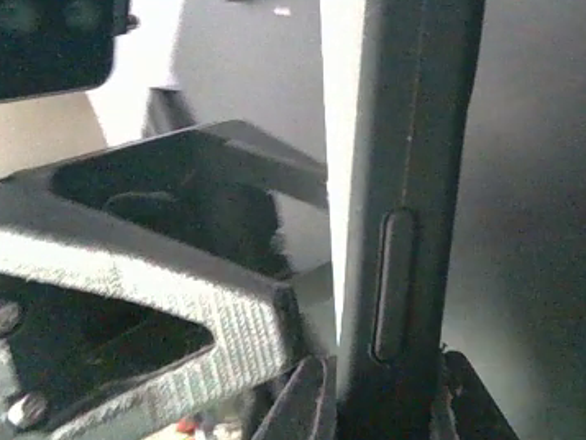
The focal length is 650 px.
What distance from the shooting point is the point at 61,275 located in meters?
0.13

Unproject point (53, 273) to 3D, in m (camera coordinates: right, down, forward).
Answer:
(-0.046, 0.010, 0.132)

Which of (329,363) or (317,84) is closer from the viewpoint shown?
(329,363)

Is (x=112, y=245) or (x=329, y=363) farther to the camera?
(x=112, y=245)

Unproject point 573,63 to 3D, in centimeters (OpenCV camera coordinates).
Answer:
(6.8, -3.8, 14.6)

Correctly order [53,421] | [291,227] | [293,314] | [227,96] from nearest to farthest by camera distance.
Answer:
[293,314] < [53,421] < [291,227] < [227,96]

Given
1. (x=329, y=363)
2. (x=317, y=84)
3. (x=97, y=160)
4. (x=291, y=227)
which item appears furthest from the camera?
(x=291, y=227)

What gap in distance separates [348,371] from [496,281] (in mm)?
113

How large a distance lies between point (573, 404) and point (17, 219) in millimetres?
128

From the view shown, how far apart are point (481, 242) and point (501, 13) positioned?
0.06 meters

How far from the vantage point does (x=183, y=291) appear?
0.404 feet

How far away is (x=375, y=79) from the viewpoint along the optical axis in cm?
5.5

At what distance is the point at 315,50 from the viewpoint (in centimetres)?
28.8

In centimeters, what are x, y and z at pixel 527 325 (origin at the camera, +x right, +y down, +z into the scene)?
(6.0, 2.7, 16.0)

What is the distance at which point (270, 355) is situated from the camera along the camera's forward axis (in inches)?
4.72

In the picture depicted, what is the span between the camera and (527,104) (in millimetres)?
161

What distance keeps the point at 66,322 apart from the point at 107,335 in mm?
15

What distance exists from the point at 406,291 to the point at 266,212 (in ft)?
0.45

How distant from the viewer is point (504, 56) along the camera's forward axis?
16.9 centimetres

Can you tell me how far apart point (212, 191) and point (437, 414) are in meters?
0.13

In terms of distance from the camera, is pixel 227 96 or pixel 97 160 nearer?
pixel 97 160

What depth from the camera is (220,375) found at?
12.6 cm

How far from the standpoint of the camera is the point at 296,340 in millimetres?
119
